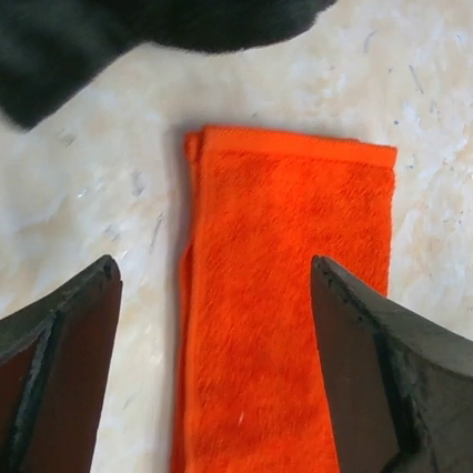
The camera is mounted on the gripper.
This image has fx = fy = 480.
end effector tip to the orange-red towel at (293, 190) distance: 116 millimetres
